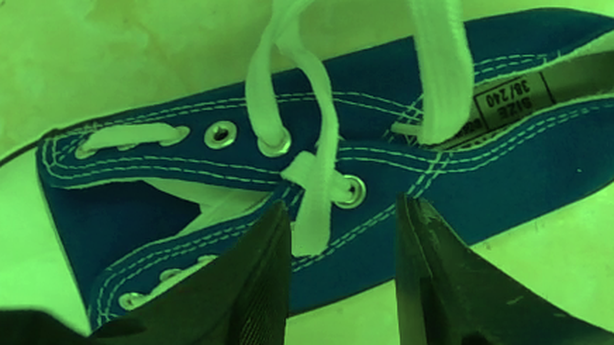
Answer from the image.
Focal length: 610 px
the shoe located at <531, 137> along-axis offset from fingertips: 3.1 centimeters
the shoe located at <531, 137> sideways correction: right: 5.2 centimeters
